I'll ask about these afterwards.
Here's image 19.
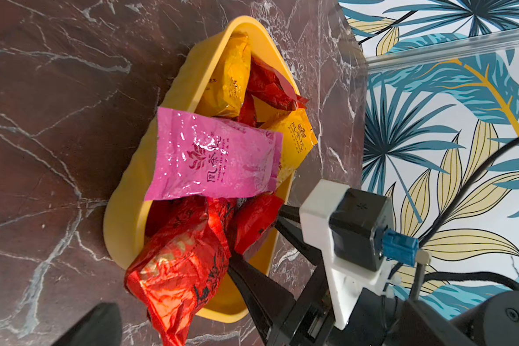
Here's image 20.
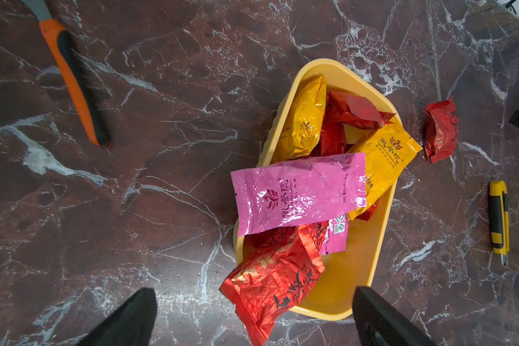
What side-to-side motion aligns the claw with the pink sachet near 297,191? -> 37 mm right
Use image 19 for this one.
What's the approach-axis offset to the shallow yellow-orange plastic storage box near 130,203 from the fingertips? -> 95 mm
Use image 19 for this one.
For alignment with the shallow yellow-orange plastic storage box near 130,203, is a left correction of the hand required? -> Yes
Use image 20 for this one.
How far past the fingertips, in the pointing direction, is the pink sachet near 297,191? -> 90 mm
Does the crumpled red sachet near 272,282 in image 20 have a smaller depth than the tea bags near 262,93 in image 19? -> Yes
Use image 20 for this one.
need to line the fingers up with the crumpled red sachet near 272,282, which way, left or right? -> Right
